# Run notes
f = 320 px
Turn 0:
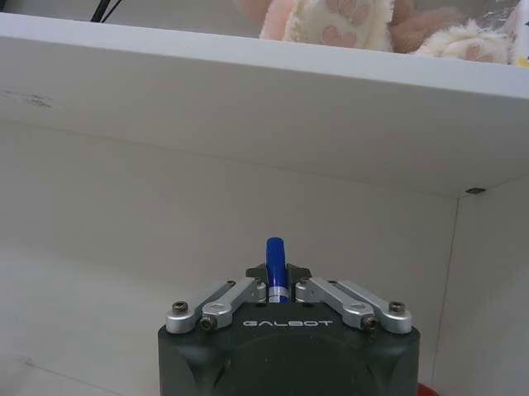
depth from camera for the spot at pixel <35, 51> roughly 21.4 centimetres
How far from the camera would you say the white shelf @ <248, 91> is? roughly 20.6 centimetres
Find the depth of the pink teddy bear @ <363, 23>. roughly 18.0 centimetres
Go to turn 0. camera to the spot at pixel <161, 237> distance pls roughly 39.0 centimetres
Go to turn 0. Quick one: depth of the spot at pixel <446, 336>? roughly 31.3 centimetres
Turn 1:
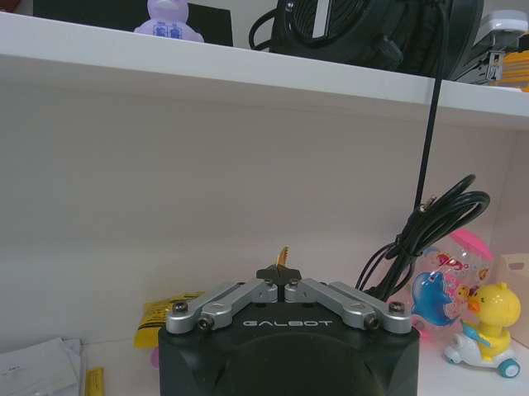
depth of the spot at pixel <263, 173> roughly 41.8 centimetres
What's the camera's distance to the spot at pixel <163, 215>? roughly 39.2 centimetres
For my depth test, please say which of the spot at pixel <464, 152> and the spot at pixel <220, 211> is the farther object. the spot at pixel <464, 152>
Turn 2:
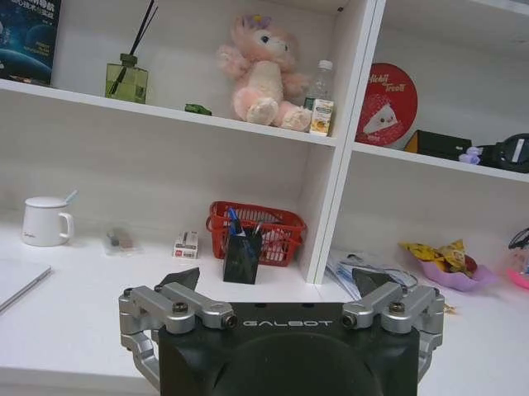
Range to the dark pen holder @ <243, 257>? roughly 65.0 centimetres
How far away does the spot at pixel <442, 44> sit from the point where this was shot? roughly 83.7 centimetres
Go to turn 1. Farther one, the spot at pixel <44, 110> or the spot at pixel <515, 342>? the spot at pixel <515, 342>
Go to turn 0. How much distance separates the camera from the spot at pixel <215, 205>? roughly 38.5 centimetres
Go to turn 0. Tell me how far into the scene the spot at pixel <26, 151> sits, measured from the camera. roughly 44.1 centimetres
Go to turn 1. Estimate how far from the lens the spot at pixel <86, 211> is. roughly 36.5 centimetres
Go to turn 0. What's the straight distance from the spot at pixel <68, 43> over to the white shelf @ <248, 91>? roughly 11.3 centimetres
